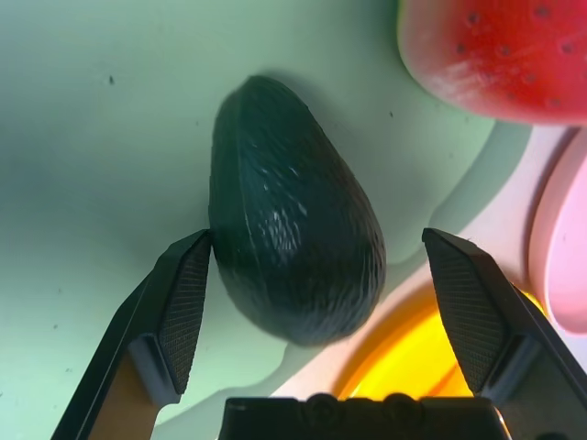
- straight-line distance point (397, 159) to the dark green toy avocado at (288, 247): 7.8 cm
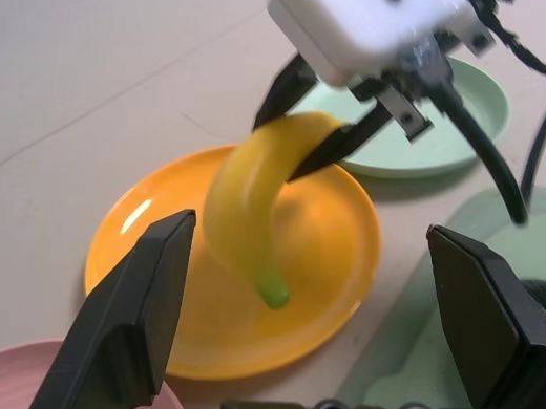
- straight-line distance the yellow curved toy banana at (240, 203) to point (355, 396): 11.8 cm
